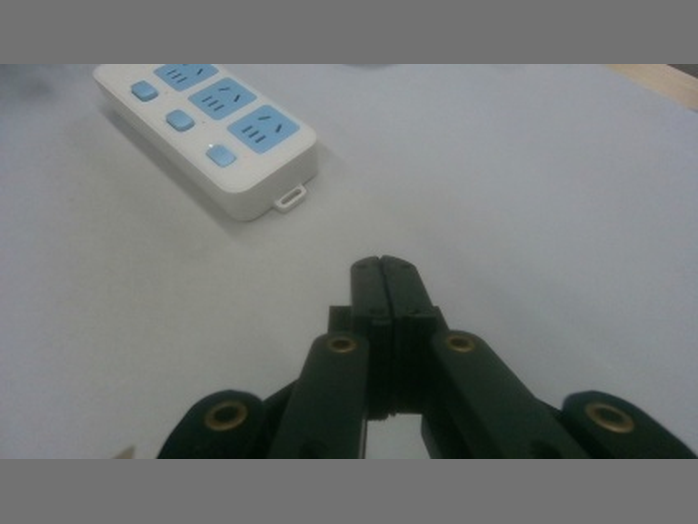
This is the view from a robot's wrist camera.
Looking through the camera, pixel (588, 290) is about 21 centimeters away.
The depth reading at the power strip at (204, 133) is 22 centimeters.
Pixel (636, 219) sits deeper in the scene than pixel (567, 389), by 5 centimeters.
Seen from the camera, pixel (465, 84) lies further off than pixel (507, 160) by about 4 centimeters.
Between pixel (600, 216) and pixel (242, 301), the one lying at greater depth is pixel (600, 216).
